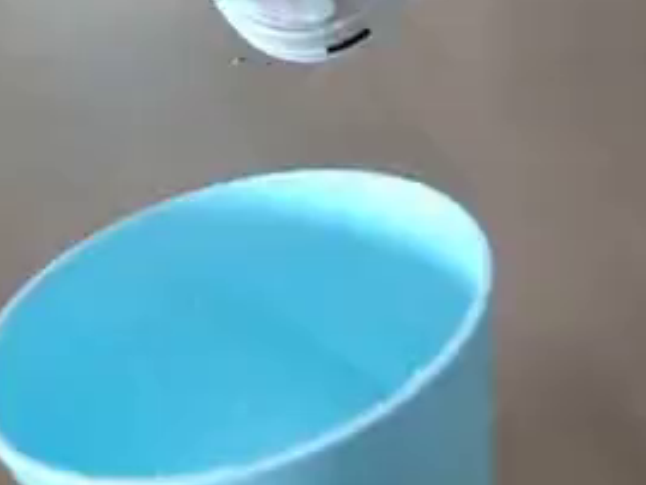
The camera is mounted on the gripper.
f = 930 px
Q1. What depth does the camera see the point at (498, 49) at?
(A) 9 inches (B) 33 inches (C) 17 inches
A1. C

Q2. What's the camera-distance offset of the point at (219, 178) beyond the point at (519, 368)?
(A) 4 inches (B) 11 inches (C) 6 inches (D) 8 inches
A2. C

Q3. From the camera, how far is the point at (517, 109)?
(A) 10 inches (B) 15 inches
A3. B

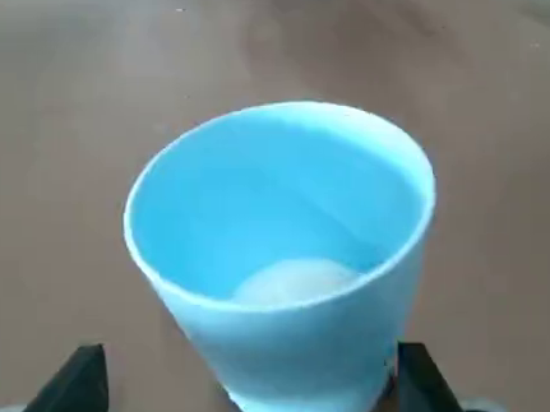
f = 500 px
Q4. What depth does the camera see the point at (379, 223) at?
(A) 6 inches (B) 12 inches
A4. A

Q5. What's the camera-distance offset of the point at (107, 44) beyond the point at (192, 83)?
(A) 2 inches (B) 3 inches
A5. B

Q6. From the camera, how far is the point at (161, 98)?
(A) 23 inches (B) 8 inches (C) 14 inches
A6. C

